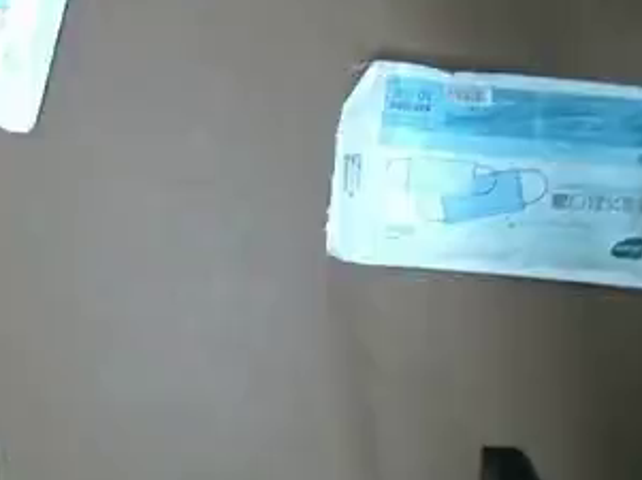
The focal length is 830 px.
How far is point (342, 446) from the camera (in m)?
0.636
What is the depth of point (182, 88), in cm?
59.4
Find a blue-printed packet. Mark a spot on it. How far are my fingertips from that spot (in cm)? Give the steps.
Where the fingertips would meet: pixel (243, 459), depth ≈ 15.6 cm
Blue-printed packet: pixel (493, 173), depth ≈ 58.0 cm
Forward = object depth − fingertip depth = 58.0 − 15.6 = 42.4 cm
Right of the fingertips ≈ 15.3 cm
Down from the fingertips ≈ -6.3 cm
Total distance = √(forward² + right² + down²) = √(42.4² + 15.3² + (-6.3)²) = 45.5 cm
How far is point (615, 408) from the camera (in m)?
0.620
